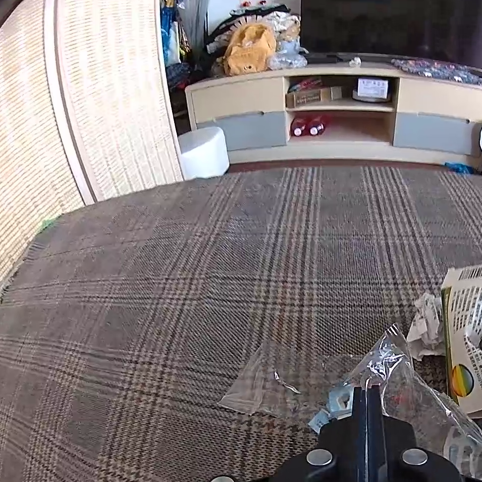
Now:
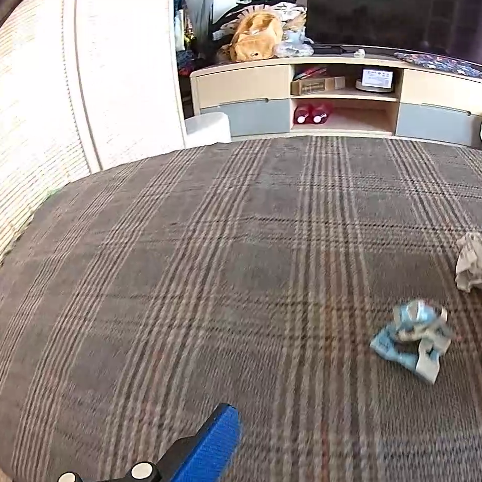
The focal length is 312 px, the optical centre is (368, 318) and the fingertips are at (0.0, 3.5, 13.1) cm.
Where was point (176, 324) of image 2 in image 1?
[146, 391]
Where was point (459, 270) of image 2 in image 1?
[410, 339]
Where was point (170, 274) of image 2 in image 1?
[141, 337]
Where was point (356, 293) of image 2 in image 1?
[303, 366]
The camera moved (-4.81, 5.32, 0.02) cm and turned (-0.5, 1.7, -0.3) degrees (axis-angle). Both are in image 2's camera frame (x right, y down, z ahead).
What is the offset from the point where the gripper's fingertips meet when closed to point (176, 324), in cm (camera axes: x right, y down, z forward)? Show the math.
Same point in image 1: (146, 391)
Lens distortion: too large to triangulate
Estimated depth ≈ 19.8 cm
Right of the camera ≈ -14.0 cm
Down from the camera ≈ 0.5 cm
From the fingertips = (right, down, depth) - fingertips = (-14.0, 0.5, 19.8) - (0.0, 3.5, 13.1) = (-14.0, -3.0, 6.7) cm
Between the fingers? no
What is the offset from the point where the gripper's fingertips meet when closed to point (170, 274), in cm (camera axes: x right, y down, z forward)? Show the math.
Same point in image 1: (141, 337)
Lens distortion: too large to triangulate
Estimated depth ≈ 22.9 cm
Right of the camera ≈ -17.1 cm
Down from the camera ≈ -3.8 cm
From the fingertips = (right, down, depth) - fingertips = (-17.1, -3.8, 22.9) - (0.0, 3.5, 13.1) = (-17.1, -7.3, 9.8) cm
Between the fingers? no
